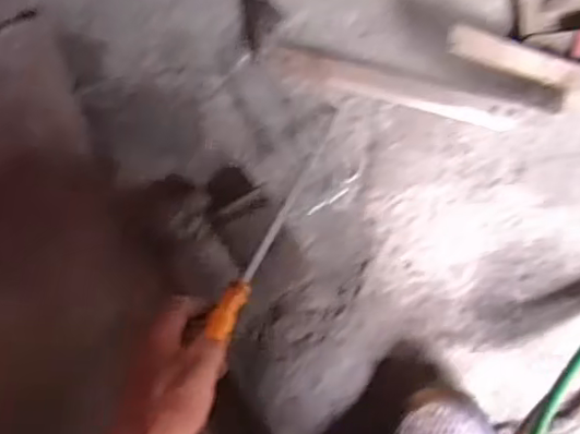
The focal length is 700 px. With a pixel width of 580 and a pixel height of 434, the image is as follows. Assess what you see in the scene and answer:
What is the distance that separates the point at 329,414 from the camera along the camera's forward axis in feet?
2.092

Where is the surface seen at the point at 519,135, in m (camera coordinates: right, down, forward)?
(0.215, -0.076, 0.658)

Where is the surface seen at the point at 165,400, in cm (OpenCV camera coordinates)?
(-7.9, 11.7, 44.3)

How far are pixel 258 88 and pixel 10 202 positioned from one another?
0.818 feet

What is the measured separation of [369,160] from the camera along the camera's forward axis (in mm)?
647

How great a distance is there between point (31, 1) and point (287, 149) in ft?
0.907

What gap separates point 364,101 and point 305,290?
18.5cm

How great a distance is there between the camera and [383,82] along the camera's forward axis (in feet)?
2.148

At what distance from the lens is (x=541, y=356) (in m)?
0.650

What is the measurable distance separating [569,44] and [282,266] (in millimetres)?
335

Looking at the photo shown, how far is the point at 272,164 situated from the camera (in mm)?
631

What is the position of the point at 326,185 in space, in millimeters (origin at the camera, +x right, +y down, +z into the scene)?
(33, -28, 637)

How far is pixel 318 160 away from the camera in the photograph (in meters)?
0.633

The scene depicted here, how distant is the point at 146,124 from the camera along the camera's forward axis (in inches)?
25.15

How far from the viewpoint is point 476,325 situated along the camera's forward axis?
0.641 metres

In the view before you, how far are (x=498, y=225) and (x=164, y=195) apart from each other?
31.0cm

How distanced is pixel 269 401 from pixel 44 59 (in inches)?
14.75

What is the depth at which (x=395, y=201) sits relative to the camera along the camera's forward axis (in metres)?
0.645
